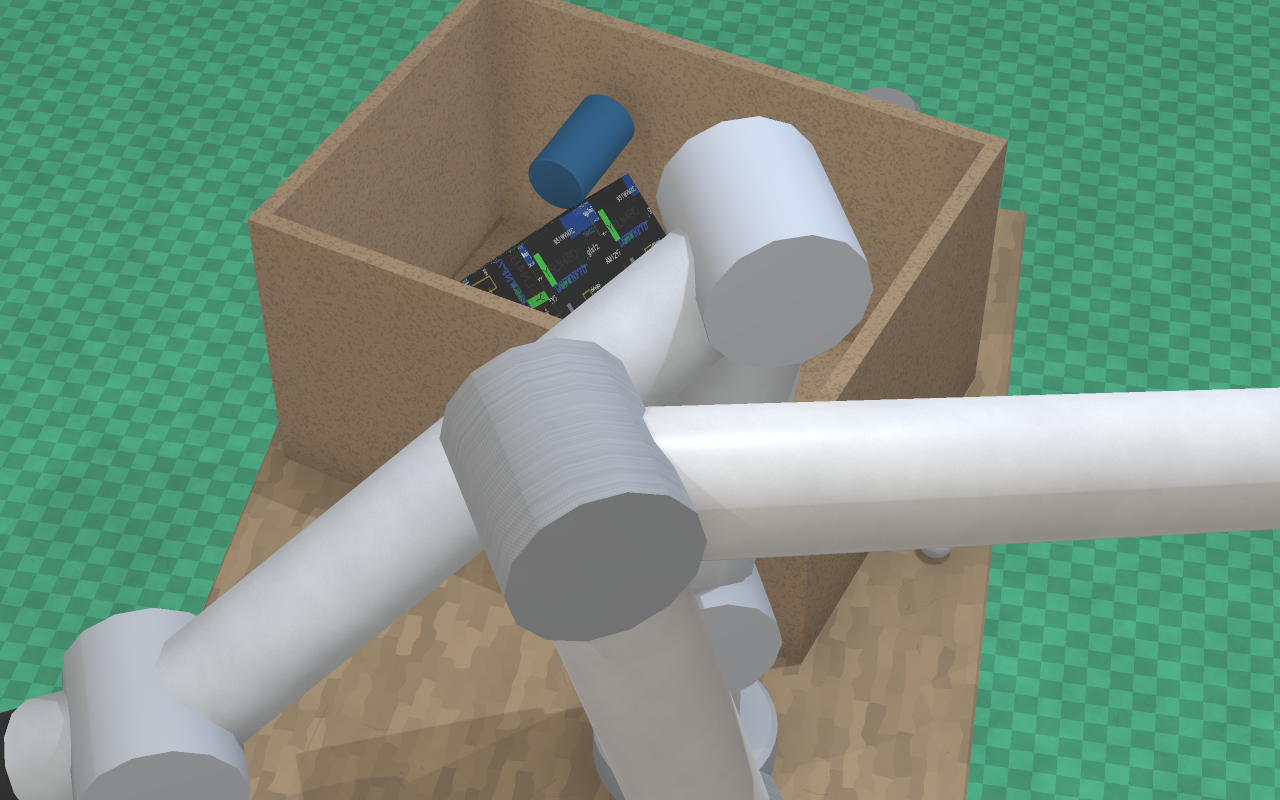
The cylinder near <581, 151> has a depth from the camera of 1.6 meters.
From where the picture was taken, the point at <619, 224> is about 1.7 meters away.
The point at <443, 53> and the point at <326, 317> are 0.2 meters apart.
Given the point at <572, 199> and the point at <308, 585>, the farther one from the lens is the point at <572, 199>.
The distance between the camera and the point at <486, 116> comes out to 1.8 meters.
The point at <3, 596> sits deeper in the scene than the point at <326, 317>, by 1.0 meters.
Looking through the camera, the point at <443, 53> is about 1.7 meters away.
